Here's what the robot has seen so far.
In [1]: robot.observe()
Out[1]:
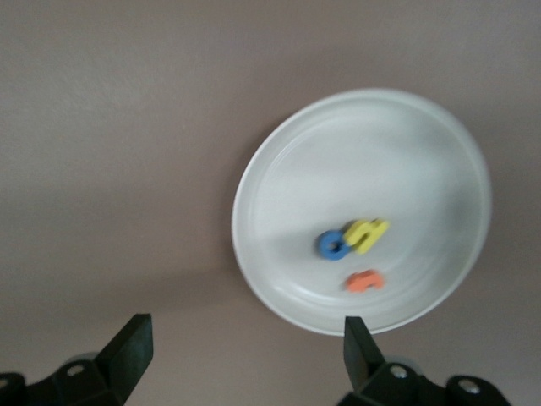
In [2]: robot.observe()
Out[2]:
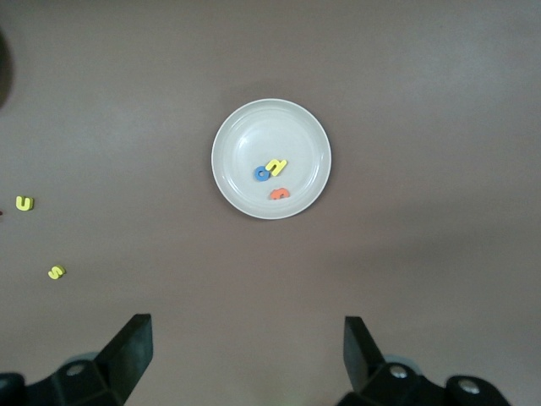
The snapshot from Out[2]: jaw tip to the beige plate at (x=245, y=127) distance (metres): 0.43
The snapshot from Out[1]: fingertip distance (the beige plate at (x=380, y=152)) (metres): 0.17
